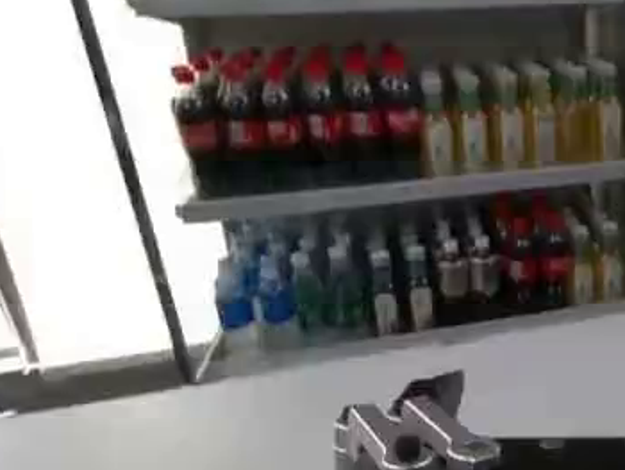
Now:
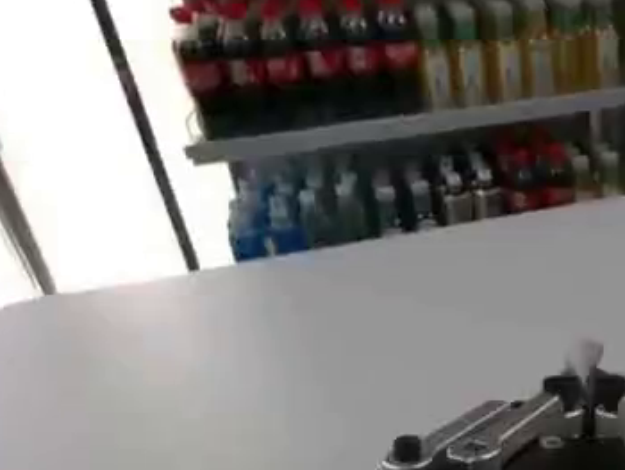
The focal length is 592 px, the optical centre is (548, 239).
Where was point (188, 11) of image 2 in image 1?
[190, 70]
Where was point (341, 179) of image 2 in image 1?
[335, 241]
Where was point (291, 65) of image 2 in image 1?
[291, 128]
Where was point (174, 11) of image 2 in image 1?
[176, 70]
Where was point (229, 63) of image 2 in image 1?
[227, 125]
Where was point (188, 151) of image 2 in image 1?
[178, 210]
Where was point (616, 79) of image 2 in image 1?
[619, 151]
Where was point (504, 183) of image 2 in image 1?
[501, 250]
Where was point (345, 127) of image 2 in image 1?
[342, 192]
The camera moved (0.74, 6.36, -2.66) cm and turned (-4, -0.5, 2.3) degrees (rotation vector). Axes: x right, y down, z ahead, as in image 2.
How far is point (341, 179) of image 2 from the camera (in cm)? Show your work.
Same point in image 1: (335, 241)
Lens distortion: small
Corrected for the turn = (335, 241) rotated by (4, 0.5, -2.3) degrees = (340, 208)
Shift in y = 208 - 179 = 29 px
Pixels from centre = 208 - 239 = -31 px
Depth = (focal length · move down - pixels from centre · move ahead) / shift = (592 · 6.36 - (-31) · (-2.66)) / 29 = (3765.12 - 82.46) / 29 = 3682.66 / 29 = 127.0 cm
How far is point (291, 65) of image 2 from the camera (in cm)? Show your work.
Same point in image 1: (291, 128)
Lens distortion: small
Corrected for the turn = (291, 128) rotated by (4, 0.5, -2.3) degrees = (288, 96)
Shift in y = 96 - 65 = 31 px
Pixels from centre = 96 - 239 = -143 px
Depth = (focal length · move down - pixels from centre · move ahead) / shift = (592 · 6.36 - (-143) · (-2.66)) / 31 = (3765.12 - 380.38) / 31 = 3384.74 / 31 = 109.2 cm
